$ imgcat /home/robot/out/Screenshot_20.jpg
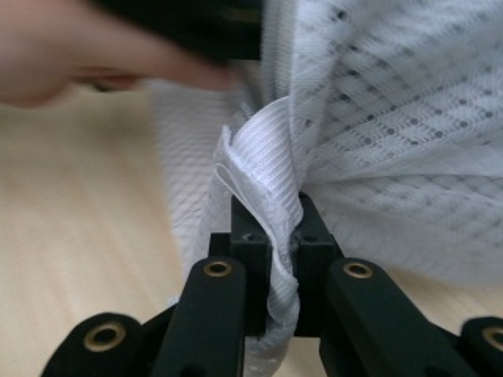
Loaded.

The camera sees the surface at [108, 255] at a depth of 17.5 cm.
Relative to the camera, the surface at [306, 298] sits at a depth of 7.6 cm.
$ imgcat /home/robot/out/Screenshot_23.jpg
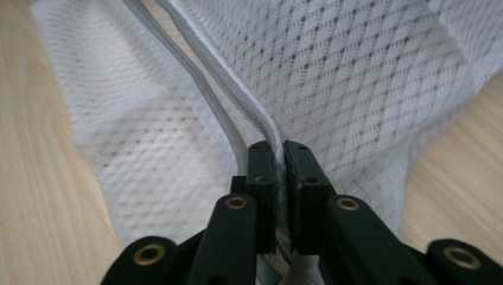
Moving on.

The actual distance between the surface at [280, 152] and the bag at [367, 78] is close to 4.2 cm.
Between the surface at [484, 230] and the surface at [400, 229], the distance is 4.7 cm.
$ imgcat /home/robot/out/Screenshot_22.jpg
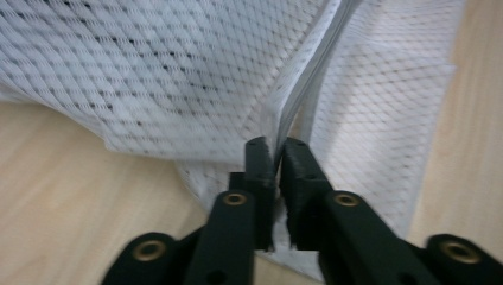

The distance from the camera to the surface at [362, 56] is 17.3 cm.
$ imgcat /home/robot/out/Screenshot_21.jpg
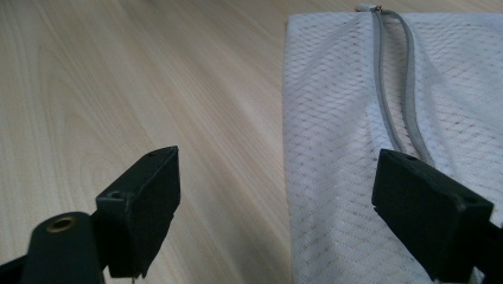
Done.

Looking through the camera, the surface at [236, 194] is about 14.2 cm away.
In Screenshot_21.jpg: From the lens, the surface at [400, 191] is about 8.0 cm away.
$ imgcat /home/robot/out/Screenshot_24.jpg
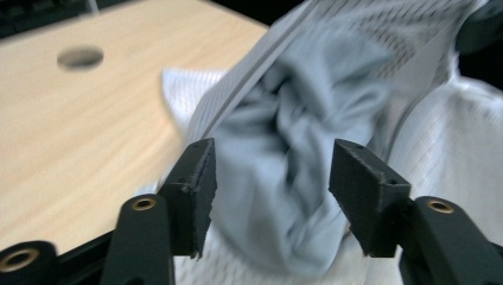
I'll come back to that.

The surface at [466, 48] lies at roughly 13.7 cm from the camera.
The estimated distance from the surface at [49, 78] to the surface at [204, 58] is 17.7 cm.
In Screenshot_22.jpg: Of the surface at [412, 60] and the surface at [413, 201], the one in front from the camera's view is the surface at [413, 201].
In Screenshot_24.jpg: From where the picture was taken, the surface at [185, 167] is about 8.0 cm away.
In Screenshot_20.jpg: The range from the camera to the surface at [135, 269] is 17.1 cm.
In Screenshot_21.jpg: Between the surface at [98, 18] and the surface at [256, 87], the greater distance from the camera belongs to the surface at [98, 18].
